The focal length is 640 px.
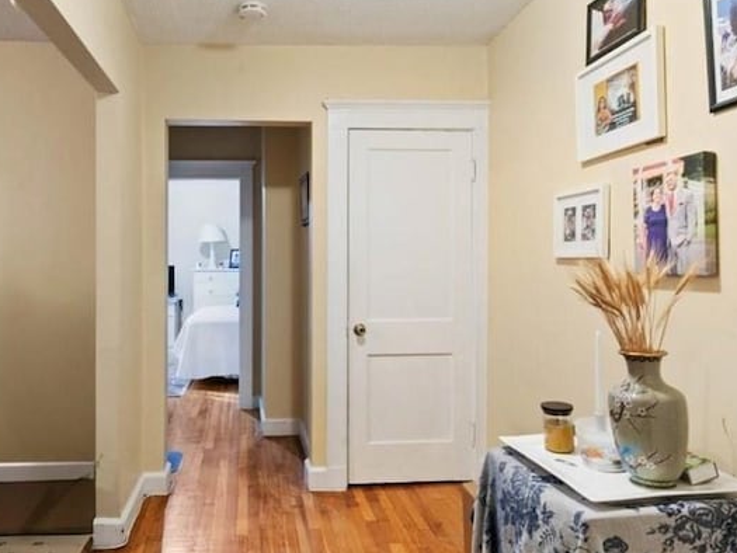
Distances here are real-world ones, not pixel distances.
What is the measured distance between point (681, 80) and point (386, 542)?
2133 millimetres

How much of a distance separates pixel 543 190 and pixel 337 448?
1.75 m

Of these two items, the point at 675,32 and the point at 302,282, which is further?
the point at 302,282

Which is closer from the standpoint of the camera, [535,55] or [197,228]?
[535,55]

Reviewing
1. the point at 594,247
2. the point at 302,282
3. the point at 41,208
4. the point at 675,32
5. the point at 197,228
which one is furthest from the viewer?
the point at 197,228

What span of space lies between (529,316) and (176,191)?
7.94 m

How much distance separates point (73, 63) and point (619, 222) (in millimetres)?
2089

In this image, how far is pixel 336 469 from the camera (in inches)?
138

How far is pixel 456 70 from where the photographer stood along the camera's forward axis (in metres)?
3.60

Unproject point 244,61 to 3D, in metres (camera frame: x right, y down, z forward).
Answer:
(-0.66, -1.16, 3.46)

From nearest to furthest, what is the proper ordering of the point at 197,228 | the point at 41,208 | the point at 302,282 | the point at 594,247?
the point at 594,247, the point at 41,208, the point at 302,282, the point at 197,228

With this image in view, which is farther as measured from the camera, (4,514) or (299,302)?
(299,302)

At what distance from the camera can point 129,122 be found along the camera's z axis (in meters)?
3.03

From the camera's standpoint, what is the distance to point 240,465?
3952mm

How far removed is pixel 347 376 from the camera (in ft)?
11.6

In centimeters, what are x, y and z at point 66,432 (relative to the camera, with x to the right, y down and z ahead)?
(-172, 89, 357)

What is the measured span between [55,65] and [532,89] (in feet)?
8.44

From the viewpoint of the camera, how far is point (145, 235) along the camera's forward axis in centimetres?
339

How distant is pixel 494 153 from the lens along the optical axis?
11.5 ft

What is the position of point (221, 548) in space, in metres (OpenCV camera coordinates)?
(-0.64, 1.18, 2.74)

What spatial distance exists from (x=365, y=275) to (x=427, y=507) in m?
1.25

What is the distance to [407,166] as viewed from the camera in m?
3.58

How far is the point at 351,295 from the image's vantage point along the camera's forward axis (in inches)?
139
